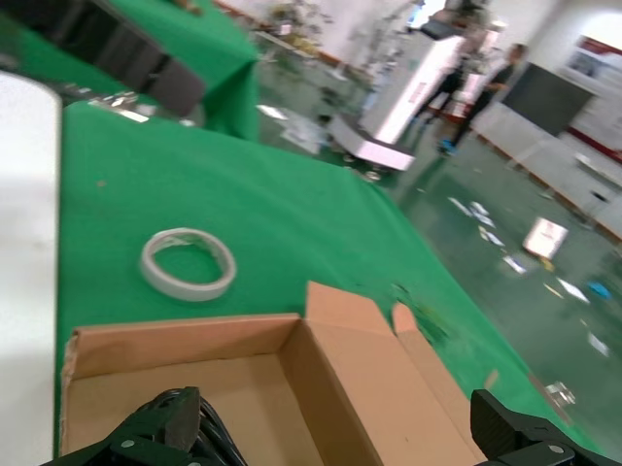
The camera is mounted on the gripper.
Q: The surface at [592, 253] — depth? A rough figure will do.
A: About 4.8 meters
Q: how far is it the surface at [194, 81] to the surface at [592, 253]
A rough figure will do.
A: About 5.8 meters
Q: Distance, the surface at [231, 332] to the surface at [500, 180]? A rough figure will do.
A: About 6.1 meters
